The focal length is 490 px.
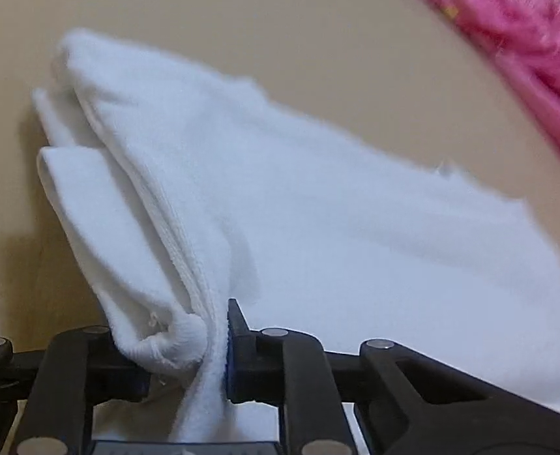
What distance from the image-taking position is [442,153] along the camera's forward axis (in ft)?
1.72

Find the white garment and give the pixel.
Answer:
(300, 214)

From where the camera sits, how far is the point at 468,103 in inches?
28.78

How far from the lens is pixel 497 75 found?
1085mm

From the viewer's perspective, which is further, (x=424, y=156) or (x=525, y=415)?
(x=424, y=156)

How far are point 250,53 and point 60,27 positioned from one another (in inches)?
6.79

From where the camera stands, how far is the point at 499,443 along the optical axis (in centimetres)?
6.4

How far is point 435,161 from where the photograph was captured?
497mm

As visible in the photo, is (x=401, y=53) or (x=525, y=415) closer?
(x=525, y=415)

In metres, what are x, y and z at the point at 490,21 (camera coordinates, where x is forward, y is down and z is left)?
(1.079, -0.504, -0.561)

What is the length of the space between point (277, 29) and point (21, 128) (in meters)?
0.32

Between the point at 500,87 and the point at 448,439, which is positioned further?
the point at 500,87

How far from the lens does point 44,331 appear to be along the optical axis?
0.18m

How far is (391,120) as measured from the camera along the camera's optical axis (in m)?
0.49

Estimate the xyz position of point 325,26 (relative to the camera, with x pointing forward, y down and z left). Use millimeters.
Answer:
(564, -246, -63)

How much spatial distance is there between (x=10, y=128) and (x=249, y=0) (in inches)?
13.66

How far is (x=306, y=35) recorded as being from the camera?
508 millimetres
